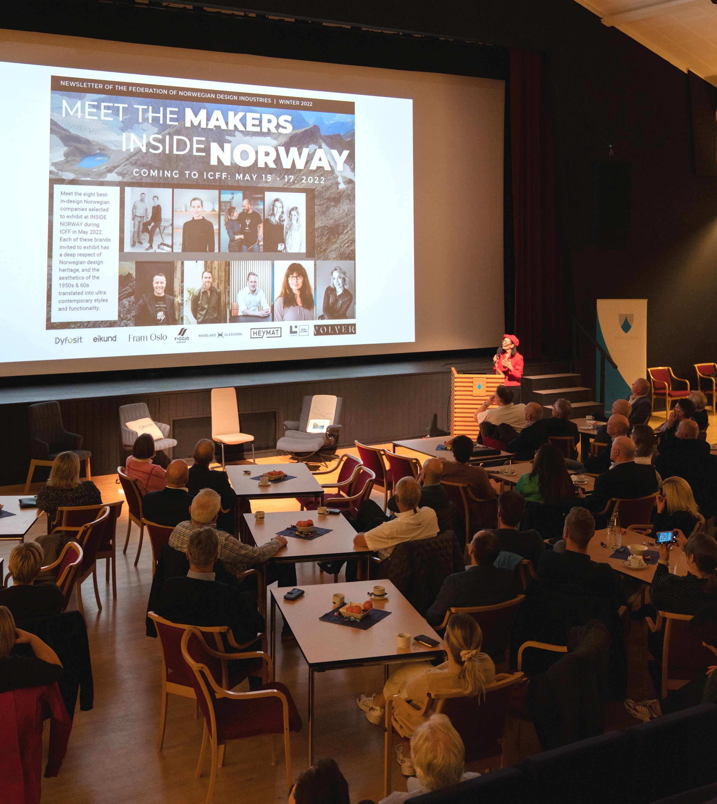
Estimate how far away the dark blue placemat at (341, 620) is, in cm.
350.0
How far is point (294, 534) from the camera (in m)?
4.750
